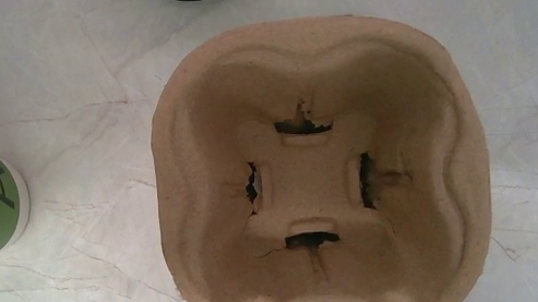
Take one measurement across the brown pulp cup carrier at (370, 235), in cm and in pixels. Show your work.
Actual span ≈ 10.5 cm
Endpoints: (162, 235), (490, 235)
Span in pixels = 490 - 162 = 328 px
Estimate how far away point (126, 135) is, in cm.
24.5
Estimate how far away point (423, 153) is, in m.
0.141
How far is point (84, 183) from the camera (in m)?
0.248
